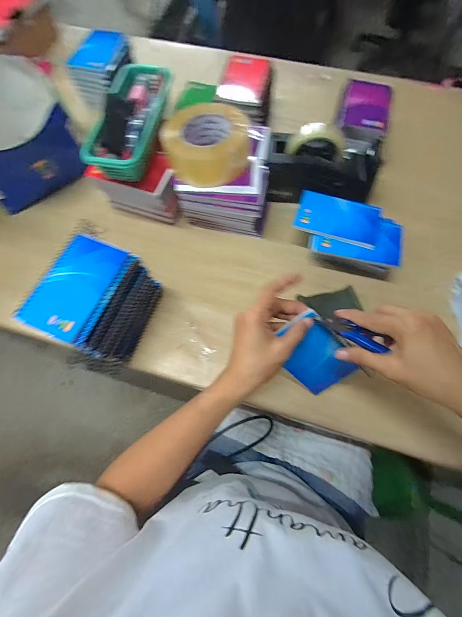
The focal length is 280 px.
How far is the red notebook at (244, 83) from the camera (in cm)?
53.6
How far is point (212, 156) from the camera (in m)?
0.404
